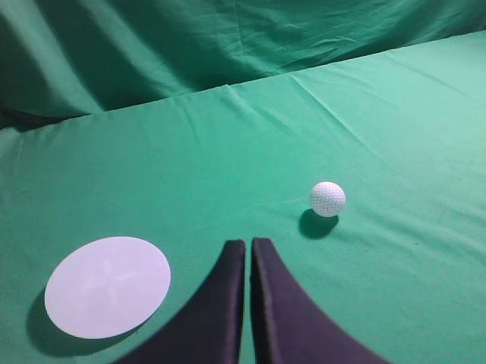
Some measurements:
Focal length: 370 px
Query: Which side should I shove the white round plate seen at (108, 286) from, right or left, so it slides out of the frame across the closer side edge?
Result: right
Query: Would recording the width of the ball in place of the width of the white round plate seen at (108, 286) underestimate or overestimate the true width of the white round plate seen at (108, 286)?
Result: underestimate
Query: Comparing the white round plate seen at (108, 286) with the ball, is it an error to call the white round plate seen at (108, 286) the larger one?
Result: no
